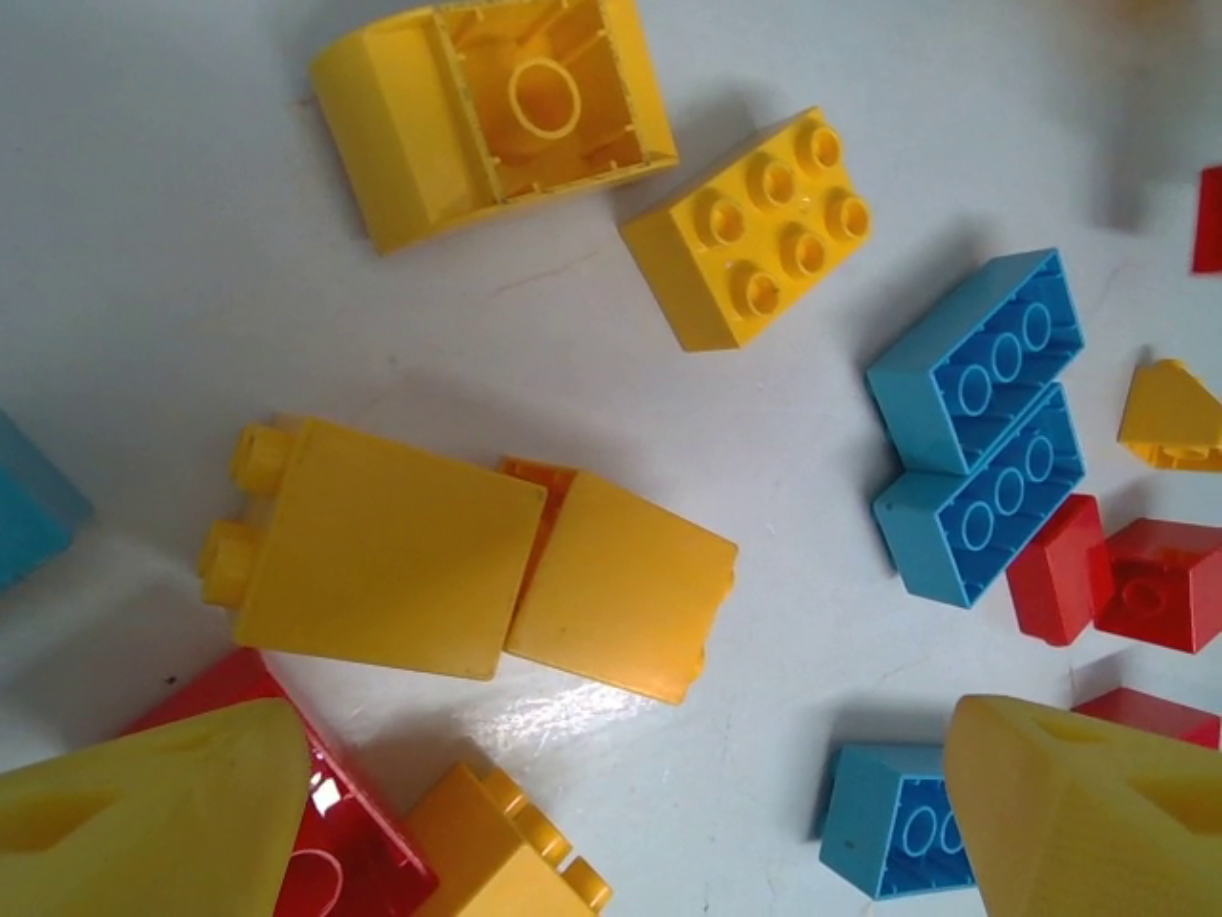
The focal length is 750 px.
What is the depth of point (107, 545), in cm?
11.5
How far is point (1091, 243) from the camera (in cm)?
25.4
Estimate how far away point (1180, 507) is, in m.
0.302
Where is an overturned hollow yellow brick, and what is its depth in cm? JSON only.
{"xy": [497, 115], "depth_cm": 12.4}
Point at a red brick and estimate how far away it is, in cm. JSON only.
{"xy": [335, 851], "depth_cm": 11.5}
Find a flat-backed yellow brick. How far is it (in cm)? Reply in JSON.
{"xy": [382, 545], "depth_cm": 10.6}
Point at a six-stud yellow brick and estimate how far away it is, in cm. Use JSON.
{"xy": [755, 230], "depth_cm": 15.3}
